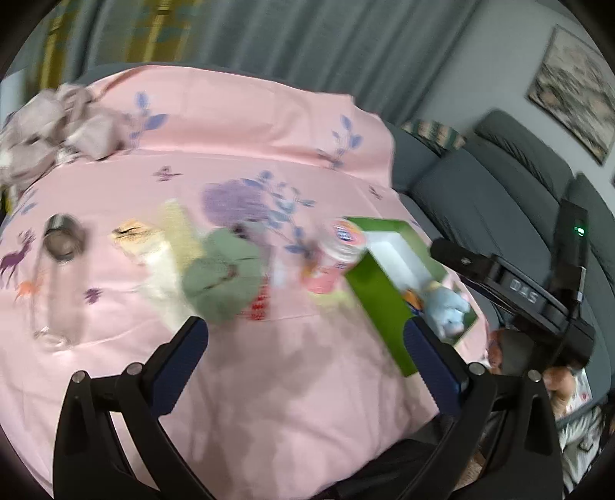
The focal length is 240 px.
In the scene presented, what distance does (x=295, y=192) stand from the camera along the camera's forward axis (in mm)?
509

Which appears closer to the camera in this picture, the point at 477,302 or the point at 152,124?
the point at 152,124

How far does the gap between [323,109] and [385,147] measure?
27.3cm

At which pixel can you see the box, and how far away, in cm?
(379, 296), 32.8 cm

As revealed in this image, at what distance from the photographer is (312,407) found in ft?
0.740

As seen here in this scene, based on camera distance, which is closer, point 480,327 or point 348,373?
point 348,373

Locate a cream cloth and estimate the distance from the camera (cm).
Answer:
(162, 262), 25.8 cm

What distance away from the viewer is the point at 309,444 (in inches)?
7.49

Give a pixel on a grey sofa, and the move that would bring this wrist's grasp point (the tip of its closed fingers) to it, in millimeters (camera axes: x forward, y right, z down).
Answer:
[481, 204], offset (578, 660, -215)

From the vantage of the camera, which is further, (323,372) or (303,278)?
(303,278)

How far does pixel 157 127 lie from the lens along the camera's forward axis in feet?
1.401

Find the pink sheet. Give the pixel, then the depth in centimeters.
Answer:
(231,385), 21.2 centimeters

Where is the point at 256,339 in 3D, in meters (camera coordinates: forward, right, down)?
(0.262, -0.061, 0.104)

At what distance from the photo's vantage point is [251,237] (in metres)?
0.287

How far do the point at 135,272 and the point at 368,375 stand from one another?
0.339 m

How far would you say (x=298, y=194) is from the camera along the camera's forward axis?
1.677 ft

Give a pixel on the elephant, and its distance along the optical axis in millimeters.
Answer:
[448, 306], 333 millimeters

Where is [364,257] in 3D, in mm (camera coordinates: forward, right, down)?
(348, 85, 9)

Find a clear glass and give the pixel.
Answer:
(60, 277)

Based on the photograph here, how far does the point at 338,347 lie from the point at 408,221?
1.807 ft

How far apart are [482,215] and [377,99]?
0.896 metres

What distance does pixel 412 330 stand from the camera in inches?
3.79

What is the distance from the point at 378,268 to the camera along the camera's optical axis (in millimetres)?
326
